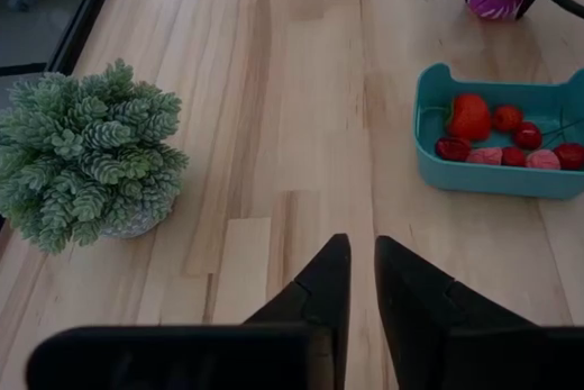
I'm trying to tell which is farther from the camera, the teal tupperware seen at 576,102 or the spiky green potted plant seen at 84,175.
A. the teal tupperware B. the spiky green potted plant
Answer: A. the teal tupperware
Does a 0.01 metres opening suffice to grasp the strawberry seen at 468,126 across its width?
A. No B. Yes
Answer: A. No
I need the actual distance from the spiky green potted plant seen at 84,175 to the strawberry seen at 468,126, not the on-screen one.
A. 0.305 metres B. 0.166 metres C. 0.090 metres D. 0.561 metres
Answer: A. 0.305 metres
